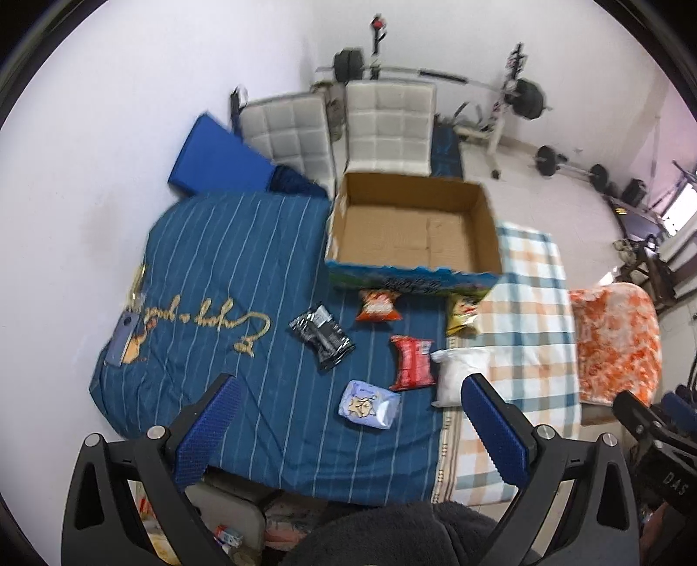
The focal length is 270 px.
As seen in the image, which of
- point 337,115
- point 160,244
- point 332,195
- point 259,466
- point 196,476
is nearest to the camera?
point 196,476

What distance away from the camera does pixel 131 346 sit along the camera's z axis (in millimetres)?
493

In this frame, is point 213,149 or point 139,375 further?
point 213,149

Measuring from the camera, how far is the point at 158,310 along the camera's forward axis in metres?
0.54

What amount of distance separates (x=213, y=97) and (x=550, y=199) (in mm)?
2301

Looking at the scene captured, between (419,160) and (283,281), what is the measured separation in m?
0.97

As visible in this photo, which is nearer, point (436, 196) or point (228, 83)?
point (436, 196)

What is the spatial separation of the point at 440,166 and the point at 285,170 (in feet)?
3.33

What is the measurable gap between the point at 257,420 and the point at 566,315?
726mm

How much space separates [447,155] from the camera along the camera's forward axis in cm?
152.9

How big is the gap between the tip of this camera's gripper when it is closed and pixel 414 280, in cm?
37.2

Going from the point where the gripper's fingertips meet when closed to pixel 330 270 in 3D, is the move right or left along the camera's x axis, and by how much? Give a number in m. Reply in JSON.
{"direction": "left", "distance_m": 0.033}

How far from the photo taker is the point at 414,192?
1.937ft

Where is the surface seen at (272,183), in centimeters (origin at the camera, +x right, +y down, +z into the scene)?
(-32.0, -46.1, 100.9)

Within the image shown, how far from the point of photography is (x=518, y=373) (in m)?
0.46

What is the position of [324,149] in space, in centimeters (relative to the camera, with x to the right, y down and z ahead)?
(-10.4, -61.0, 100.4)

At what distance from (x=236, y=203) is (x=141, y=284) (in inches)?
13.85

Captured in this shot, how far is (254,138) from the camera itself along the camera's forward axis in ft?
3.08

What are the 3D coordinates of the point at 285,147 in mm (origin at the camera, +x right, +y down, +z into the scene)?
(-272, -627, 993)

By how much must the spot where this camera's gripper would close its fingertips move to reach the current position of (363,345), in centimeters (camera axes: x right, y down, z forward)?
(2.6, 6.1, 37.5)

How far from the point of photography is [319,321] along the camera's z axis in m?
0.52

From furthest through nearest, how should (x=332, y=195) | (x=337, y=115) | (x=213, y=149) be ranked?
(x=337, y=115), (x=332, y=195), (x=213, y=149)

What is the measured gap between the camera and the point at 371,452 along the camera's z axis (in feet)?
1.36

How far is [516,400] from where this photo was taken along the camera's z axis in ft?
1.42

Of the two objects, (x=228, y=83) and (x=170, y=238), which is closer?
(x=170, y=238)

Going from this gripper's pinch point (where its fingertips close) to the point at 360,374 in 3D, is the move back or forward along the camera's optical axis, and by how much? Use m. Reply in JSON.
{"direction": "forward", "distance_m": 0.352}

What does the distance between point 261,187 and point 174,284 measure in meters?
0.57
